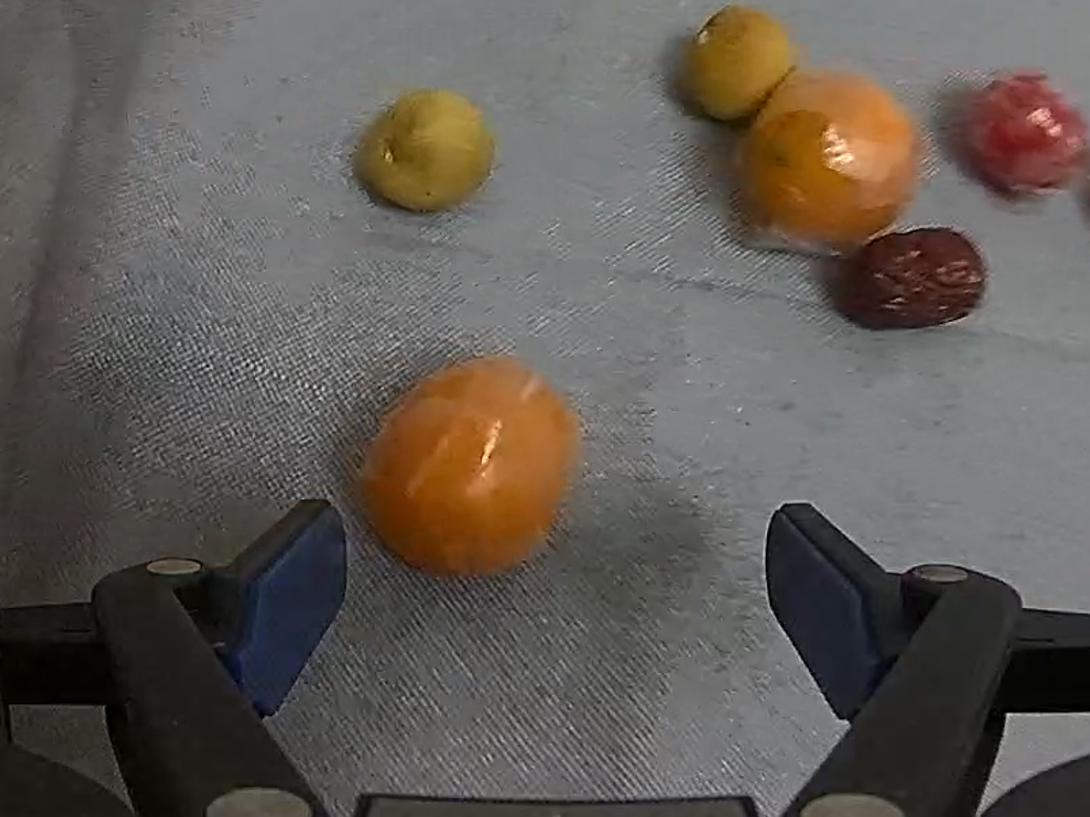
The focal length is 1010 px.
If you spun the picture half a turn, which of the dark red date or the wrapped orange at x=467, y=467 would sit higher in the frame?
the wrapped orange
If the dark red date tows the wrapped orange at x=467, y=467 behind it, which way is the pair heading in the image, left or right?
right
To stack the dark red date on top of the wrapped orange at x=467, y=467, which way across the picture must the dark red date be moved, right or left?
left
